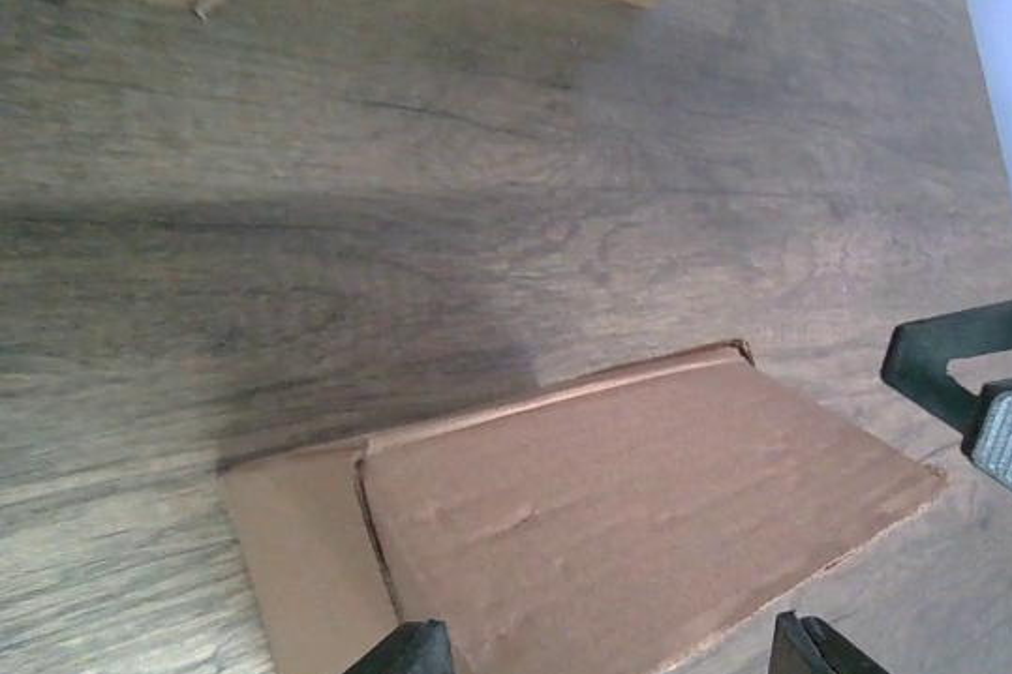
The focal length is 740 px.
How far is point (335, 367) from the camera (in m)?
0.227
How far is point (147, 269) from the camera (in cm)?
19.9
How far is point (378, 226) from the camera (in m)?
0.243
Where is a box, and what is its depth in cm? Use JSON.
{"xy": [590, 526], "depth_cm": 13.0}
